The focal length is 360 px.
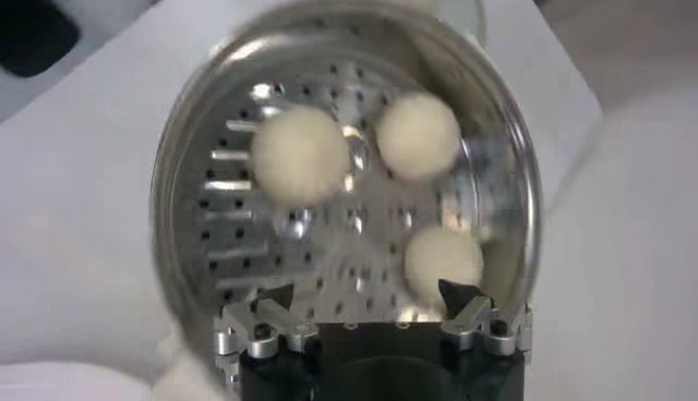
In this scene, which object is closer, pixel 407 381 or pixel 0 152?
pixel 407 381

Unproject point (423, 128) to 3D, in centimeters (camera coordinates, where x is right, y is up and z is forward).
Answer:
(6.1, 6.7, 30.3)

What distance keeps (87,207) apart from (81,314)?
0.107m

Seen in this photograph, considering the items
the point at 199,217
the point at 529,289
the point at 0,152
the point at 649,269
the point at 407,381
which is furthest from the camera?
the point at 649,269

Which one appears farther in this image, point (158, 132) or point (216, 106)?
point (158, 132)

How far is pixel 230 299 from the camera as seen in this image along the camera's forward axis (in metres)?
0.278

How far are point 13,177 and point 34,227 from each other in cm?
5.1

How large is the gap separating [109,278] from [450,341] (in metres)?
0.361

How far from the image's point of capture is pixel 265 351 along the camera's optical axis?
14.3 centimetres

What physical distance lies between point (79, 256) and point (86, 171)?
86mm

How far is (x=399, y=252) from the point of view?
33.6cm

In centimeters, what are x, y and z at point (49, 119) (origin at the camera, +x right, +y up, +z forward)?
(-30.0, 8.7, 35.3)

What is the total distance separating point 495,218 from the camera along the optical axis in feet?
1.139

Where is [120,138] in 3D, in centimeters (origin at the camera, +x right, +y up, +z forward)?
(-24.3, 7.2, 37.5)

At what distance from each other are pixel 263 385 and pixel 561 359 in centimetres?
44.6

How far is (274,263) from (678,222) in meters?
0.505

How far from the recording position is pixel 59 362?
12.75 inches

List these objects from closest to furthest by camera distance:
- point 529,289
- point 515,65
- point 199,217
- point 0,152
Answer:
point 199,217
point 529,289
point 0,152
point 515,65

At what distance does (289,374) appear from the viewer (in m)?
0.134

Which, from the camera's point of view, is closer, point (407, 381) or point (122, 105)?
point (407, 381)

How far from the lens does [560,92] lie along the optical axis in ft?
2.085

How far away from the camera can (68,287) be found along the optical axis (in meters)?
0.352

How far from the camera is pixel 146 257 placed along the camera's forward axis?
1.245 feet
